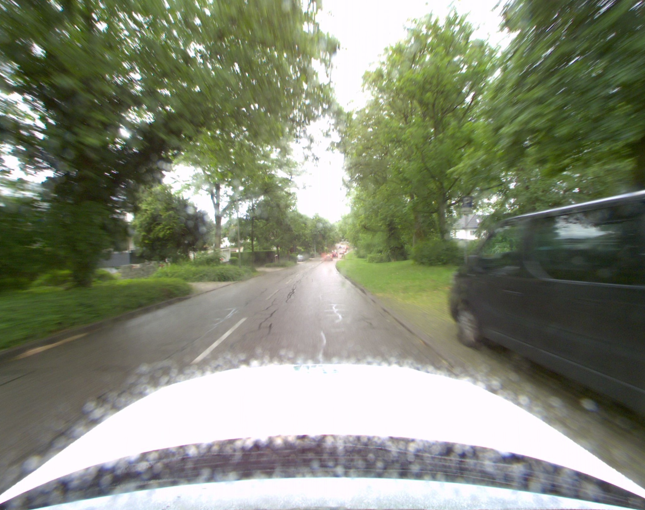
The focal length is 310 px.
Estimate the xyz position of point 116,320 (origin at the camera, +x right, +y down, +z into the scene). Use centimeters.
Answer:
(-535, 166, 776)

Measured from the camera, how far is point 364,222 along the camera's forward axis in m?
40.7

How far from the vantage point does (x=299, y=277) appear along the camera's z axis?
21406 millimetres

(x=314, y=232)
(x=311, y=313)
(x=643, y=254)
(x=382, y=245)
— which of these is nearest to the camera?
(x=643, y=254)

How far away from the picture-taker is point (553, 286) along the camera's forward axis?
2976 mm

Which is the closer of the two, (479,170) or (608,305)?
(608,305)

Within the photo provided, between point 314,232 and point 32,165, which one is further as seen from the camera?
point 314,232

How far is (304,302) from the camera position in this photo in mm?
9341

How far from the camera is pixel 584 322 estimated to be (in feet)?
9.05

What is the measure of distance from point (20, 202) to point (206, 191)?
1727 centimetres

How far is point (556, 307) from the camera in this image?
3.02 meters

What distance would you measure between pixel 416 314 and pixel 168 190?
22804mm

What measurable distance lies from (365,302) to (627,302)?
7.19m

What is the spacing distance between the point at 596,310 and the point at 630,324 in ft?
0.80

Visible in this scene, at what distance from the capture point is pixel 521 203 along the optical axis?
29819 millimetres

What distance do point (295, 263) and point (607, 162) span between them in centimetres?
4699

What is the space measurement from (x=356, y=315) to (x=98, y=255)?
871 cm

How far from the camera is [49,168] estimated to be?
32.8 feet

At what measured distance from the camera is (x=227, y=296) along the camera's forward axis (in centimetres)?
1189

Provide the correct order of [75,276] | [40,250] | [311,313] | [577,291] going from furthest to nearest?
[75,276] → [40,250] → [311,313] → [577,291]

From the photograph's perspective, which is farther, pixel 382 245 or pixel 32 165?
pixel 382 245

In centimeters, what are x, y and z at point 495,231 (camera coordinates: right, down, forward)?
(233, -31, 422)

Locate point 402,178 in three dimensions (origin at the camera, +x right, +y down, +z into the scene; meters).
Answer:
(4.14, -4.01, 16.17)
